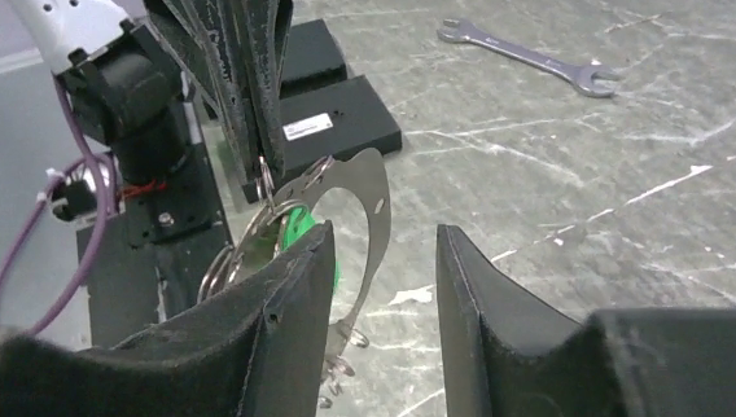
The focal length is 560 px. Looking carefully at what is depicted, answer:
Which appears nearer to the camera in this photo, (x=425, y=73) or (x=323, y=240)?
(x=323, y=240)

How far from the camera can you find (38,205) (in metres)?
0.552

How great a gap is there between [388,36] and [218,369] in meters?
0.659

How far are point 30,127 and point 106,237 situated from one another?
21.3 cm

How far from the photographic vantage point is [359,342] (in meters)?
0.435

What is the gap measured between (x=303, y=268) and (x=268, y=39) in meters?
0.080

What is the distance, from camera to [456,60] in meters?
0.640

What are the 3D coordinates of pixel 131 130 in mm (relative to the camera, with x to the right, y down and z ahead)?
(-199, -67, 484)

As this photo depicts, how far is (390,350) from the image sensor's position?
0.429 metres

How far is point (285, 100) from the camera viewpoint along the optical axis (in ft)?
1.926

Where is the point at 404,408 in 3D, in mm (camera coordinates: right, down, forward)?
(26, 139, 401)

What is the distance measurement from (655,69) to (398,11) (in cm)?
32.3

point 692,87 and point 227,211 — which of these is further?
point 692,87

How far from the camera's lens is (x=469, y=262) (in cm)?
11.0

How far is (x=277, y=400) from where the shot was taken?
0.088m

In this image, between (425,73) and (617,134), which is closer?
(617,134)

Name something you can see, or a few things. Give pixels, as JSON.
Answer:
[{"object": "keyring", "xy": [373, 205]}]

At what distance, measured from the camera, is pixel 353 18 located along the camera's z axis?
71.8cm
